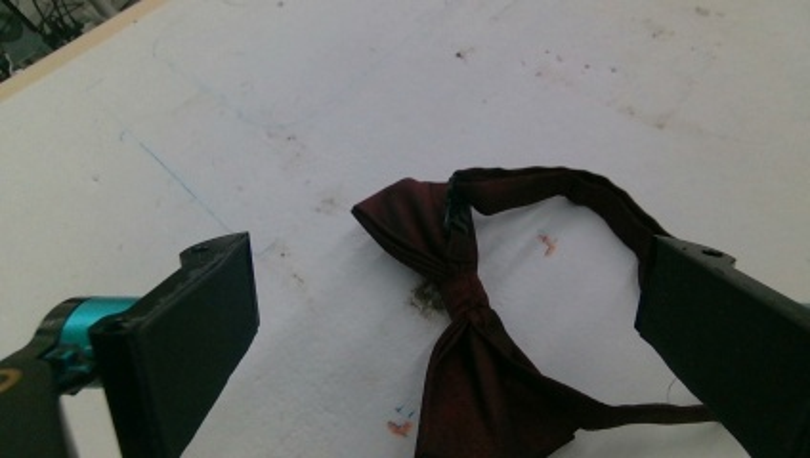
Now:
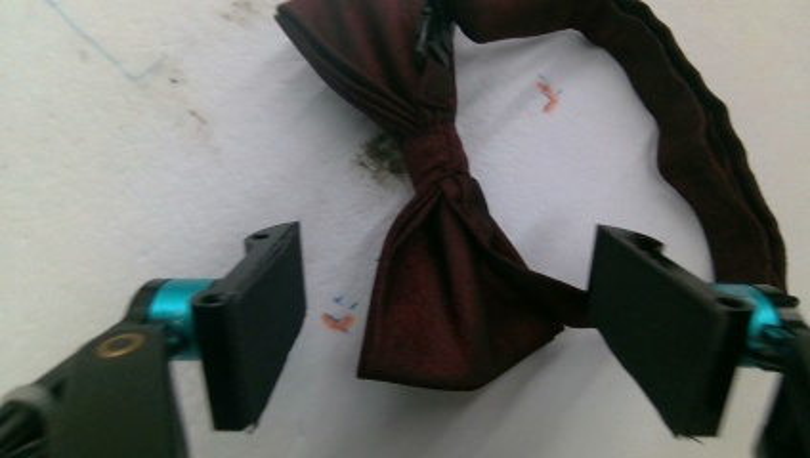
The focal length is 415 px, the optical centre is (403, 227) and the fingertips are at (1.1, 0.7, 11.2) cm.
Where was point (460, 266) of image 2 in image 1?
[487, 375]
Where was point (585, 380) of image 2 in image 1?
out of view
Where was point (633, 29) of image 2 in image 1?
[600, 192]
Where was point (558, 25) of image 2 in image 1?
[546, 195]
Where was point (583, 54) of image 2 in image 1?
[571, 211]
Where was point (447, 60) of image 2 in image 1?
[467, 228]
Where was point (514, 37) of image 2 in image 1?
[513, 207]
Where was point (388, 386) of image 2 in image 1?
out of view
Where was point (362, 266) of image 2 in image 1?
[415, 382]
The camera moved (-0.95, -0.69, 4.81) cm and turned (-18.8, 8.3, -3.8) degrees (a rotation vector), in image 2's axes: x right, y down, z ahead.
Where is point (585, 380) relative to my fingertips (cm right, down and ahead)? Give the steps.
In image 1: out of view, so can't triangulate
Depth by eye ≈ 11.9 cm
Right of the camera = (x − centre x) × depth ÷ focal length = (585 − 403) × 11.9 ÷ 415 = 5.2 cm
Down from the camera = (y − centre y) × depth ÷ focal length = (380 − 227) × 11.9 ÷ 415 = 4.4 cm
From the fingertips = (right, down, depth) − fingertips = (5.2, 4.4, 11.9) − (1.1, 0.7, 11.2) = (4.1, 3.7, 0.7) cm
Would the fingertips close on that exact spot? no
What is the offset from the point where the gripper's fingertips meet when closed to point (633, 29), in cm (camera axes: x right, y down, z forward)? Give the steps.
In image 1: (600, 192)
Lens distortion: small
Without the rotation = (600, 192) rotated by (18.8, -8.3, 3.8) degrees = (549, 64)
Shift in x = 549 − 633 = -84 px
Pixels from centre = 549 − 403 = 146 px
Depth = (focal length × move right − pixels from centre × move ahead) ÷ shift = (415 × (-0.95) − 146 × 4.81) ÷ (-84) = (-394.25 − 702.26) ÷ (-84) = -1096.51 ÷ (-84) = 13.1 cm
Right of the camera = (x − centre x) × depth ÷ focal length = (633 − 403) × 13.1 ÷ 415 = 7.3 cm
Down from the camera = (y − centre y) × depth ÷ focal length = (29 − 227) × 13.1 ÷ 415 = -6.3 cm
From the fingertips = (right, down, depth) − fingertips = (7.3, -6.3, 13.1) − (1.1, 0.7, 11.2) = (6.2, -7.0, 1.9) cm
Would the fingertips close on that exact spot? no
